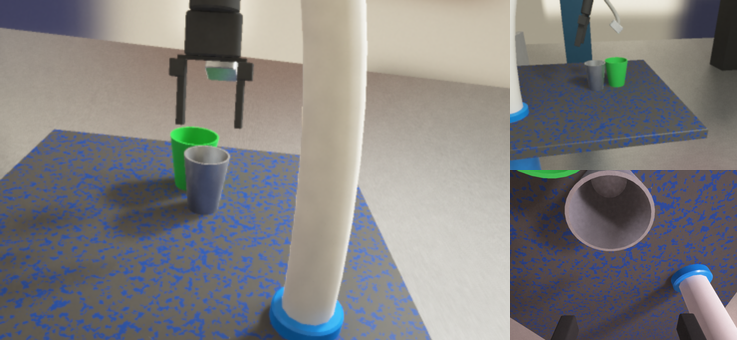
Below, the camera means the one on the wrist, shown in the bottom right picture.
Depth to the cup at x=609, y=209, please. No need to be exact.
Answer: It's roughly 0.19 metres from the lens.
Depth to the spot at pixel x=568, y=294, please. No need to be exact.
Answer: It's roughly 0.38 metres from the lens.
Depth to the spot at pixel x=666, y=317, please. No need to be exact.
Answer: It's roughly 0.53 metres from the lens.
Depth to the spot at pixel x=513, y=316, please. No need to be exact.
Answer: It's roughly 0.43 metres from the lens.
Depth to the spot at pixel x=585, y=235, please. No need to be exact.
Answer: It's roughly 0.15 metres from the lens.
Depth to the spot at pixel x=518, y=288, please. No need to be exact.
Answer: It's roughly 0.34 metres from the lens.
